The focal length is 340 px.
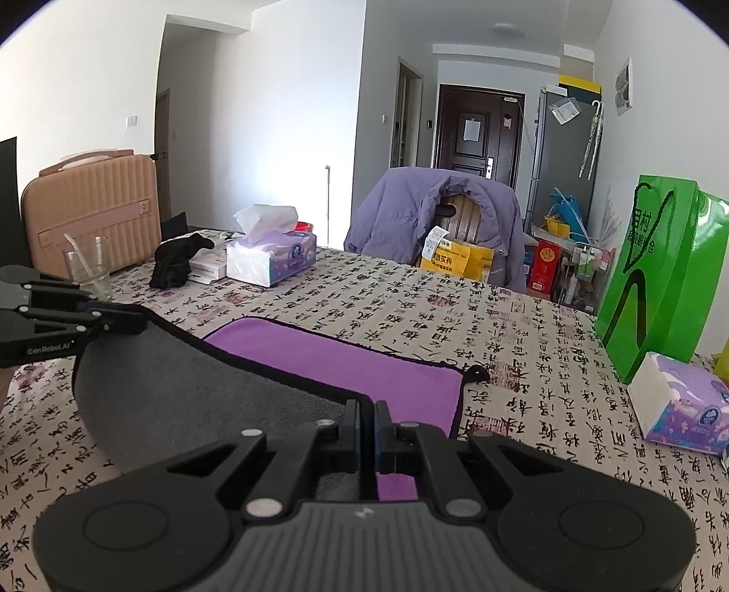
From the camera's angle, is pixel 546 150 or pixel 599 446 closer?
pixel 599 446

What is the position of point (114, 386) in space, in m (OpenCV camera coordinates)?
(-0.195, 0.045, 0.207)

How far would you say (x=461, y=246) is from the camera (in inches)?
29.63

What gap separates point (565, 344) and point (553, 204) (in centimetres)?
267.3

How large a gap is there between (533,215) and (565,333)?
8.747ft

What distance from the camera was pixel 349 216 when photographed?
9.467 ft

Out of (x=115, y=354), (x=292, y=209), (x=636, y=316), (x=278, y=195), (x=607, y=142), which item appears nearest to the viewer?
(x=115, y=354)

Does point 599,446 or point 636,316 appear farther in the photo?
point 636,316

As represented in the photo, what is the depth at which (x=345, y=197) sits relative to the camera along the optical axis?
2.819 meters

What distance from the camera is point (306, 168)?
9.267ft

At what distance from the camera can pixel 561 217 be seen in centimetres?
217.9

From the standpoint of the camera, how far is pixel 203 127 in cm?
310.0

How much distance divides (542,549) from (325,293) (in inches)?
19.67

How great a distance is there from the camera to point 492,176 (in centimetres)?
412.0

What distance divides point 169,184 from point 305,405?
4810 mm

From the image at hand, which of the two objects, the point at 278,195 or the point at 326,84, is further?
the point at 278,195

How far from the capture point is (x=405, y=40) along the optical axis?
266.0 centimetres

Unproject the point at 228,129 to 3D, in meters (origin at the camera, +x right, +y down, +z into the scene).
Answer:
(-1.478, -2.149, 2.972)

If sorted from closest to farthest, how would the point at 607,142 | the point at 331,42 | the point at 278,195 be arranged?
the point at 607,142 → the point at 331,42 → the point at 278,195

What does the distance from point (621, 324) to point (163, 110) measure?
5098 millimetres

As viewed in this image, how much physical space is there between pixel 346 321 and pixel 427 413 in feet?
0.640

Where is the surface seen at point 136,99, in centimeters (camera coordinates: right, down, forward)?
(-189.1, -189.4, 182.1)

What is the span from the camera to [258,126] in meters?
2.816
